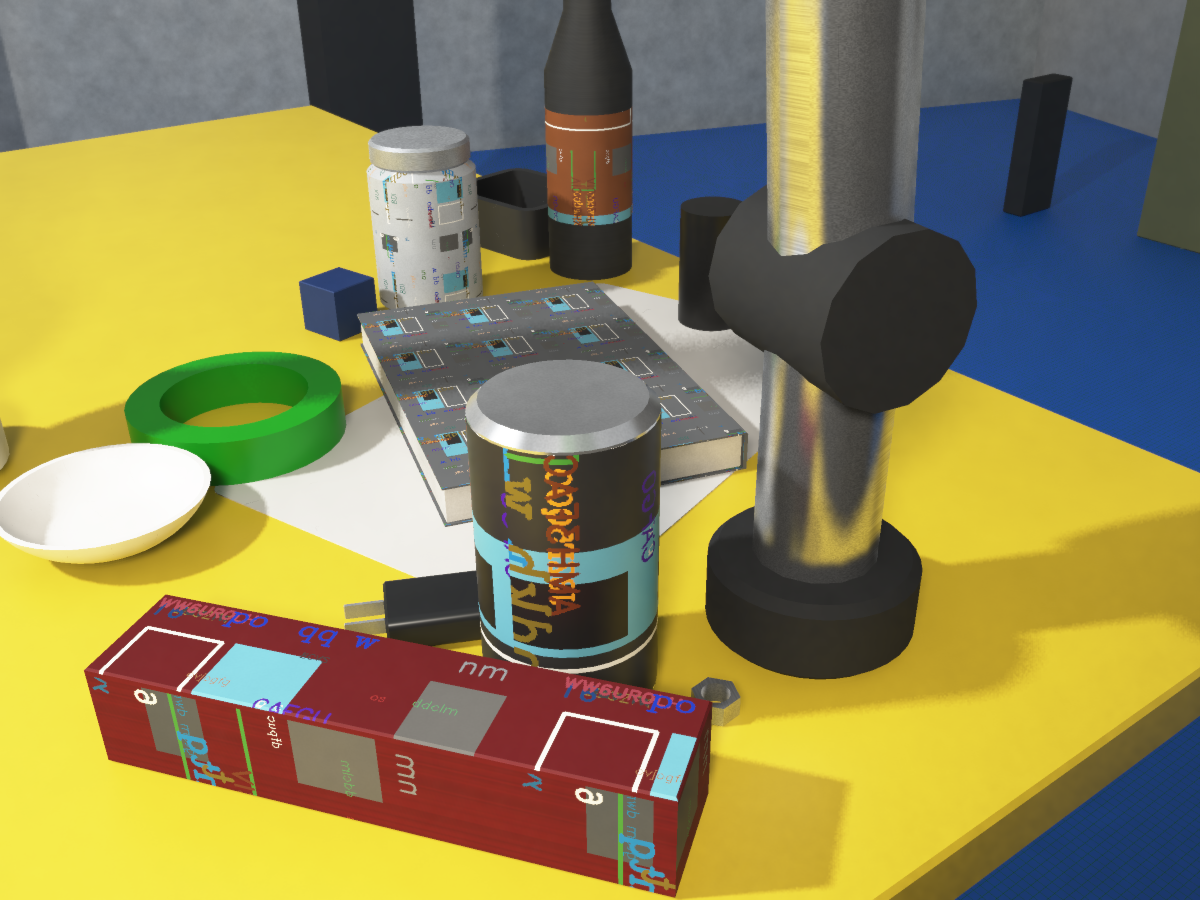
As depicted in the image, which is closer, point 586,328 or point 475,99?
point 586,328

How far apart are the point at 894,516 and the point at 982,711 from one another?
13.7cm

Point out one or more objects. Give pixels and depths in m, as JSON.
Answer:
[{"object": "block", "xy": [337, 302], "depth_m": 0.736}, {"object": "nut", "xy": [721, 695], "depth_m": 0.444}]

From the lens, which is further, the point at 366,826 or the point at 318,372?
the point at 318,372

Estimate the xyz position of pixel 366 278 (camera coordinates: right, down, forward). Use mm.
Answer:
(-148, -109, 752)

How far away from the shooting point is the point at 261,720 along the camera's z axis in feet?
1.264

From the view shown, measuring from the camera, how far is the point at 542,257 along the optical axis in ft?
2.890

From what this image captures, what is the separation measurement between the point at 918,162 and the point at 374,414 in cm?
357.9

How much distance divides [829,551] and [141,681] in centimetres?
24.7

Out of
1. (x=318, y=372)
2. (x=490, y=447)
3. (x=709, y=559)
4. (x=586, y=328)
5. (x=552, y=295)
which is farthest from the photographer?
(x=552, y=295)

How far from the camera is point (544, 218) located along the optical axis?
2.851 ft

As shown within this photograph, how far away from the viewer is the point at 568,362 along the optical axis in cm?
42.2

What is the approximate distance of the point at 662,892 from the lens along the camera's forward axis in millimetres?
366

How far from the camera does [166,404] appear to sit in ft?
2.070

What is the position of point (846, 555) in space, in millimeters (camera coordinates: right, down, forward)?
(93, 40, 447)

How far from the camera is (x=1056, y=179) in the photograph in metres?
3.719

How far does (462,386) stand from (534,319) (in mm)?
100

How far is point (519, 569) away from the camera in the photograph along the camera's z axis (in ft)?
1.303
